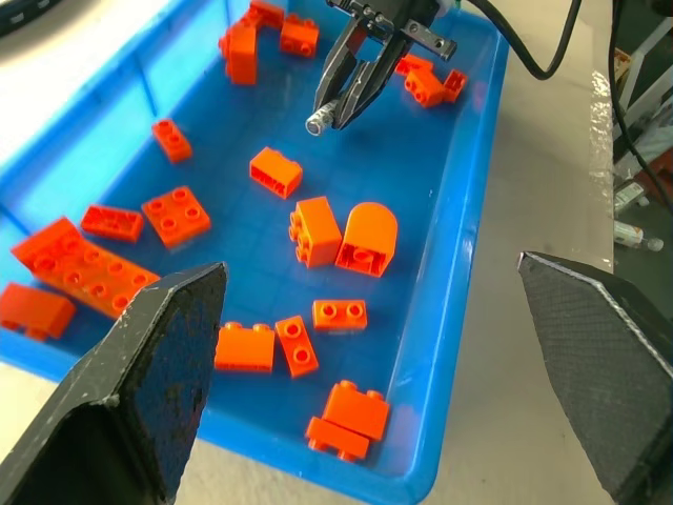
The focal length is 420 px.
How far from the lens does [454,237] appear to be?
0.23 meters

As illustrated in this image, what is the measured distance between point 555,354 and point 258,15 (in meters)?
0.36

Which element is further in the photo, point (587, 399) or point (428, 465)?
point (428, 465)

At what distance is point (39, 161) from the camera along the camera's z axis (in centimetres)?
20.1

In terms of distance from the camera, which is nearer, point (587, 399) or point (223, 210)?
point (587, 399)

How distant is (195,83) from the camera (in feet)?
1.00

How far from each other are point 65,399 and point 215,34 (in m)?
0.33

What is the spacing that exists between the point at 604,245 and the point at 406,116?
0.596 feet

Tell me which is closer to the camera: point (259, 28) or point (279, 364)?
point (279, 364)

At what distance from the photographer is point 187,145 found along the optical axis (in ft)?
0.90

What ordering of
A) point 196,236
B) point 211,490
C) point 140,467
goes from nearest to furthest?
point 140,467
point 211,490
point 196,236

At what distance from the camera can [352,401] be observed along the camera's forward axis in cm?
20.2

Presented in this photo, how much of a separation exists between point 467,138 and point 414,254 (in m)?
0.09

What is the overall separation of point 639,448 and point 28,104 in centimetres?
35.7

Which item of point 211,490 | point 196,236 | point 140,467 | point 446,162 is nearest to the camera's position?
point 140,467

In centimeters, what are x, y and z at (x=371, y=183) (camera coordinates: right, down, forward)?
(2.4, -5.0, 29.2)

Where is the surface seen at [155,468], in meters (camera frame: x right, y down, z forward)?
(-0.028, 0.033, 0.063)

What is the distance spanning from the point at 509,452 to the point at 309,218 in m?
0.17

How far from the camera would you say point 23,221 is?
0.20 m

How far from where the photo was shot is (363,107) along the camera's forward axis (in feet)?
0.93

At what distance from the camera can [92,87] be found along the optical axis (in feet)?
0.72

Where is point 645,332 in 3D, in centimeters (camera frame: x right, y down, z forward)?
(4.6, 1.2, 6.2)

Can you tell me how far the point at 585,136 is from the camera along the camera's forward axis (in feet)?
1.22
